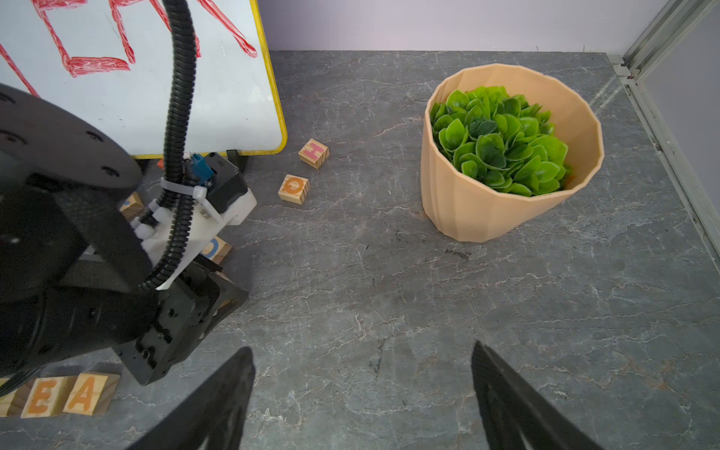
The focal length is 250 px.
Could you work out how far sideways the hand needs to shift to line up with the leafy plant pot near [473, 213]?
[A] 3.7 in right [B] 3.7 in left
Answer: [A]
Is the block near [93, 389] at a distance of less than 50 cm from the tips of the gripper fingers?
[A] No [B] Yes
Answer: [B]
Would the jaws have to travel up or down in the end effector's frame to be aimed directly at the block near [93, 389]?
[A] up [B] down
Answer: [B]
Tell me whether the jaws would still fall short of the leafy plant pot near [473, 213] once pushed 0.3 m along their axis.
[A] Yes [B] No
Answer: [B]
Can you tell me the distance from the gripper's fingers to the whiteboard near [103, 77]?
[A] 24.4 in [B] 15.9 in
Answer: [B]
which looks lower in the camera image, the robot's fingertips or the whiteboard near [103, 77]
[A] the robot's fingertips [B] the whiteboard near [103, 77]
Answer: [A]
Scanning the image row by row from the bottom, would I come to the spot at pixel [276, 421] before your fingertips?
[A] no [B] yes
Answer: [B]
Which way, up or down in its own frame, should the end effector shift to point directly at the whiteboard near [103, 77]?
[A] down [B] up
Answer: [B]
